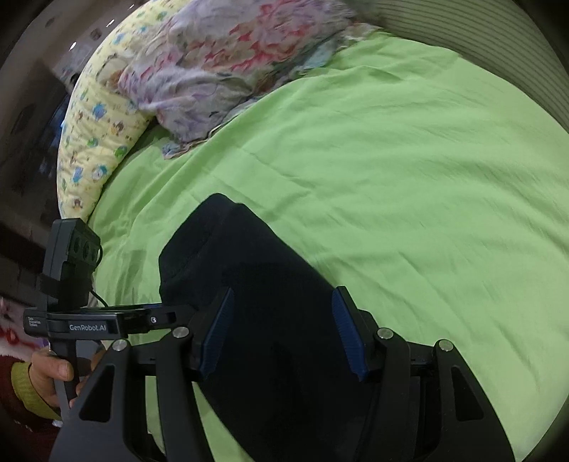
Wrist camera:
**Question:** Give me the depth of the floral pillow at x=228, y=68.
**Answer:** 22.5 centimeters

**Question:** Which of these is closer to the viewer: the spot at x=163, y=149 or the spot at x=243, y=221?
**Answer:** the spot at x=243, y=221

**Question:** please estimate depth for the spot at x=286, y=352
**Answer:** 14.0 centimeters

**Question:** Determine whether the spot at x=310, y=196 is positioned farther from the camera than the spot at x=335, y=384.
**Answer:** yes

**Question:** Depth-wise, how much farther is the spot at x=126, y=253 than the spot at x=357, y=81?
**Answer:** 4.9 centimeters

